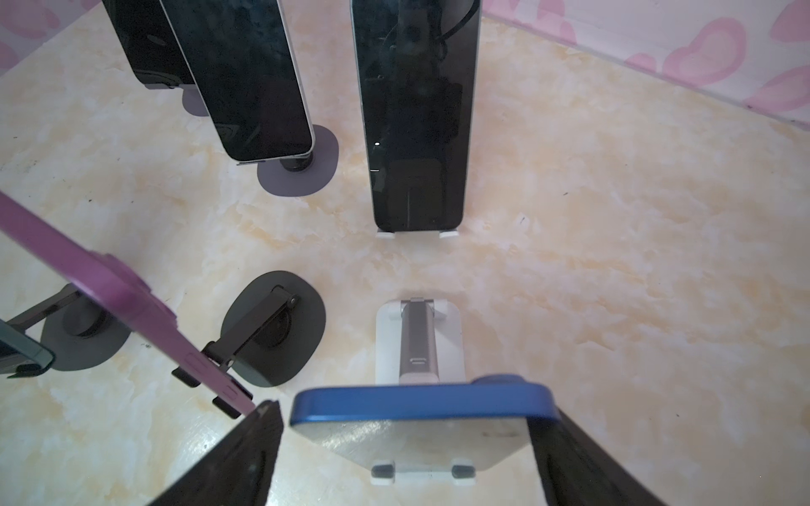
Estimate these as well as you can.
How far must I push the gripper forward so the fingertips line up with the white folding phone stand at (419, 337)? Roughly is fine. About 0.07 m.
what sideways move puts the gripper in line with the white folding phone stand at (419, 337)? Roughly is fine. Right: 0.01 m.
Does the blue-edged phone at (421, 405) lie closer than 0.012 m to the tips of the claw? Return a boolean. False
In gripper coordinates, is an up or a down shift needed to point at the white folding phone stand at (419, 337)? Down.
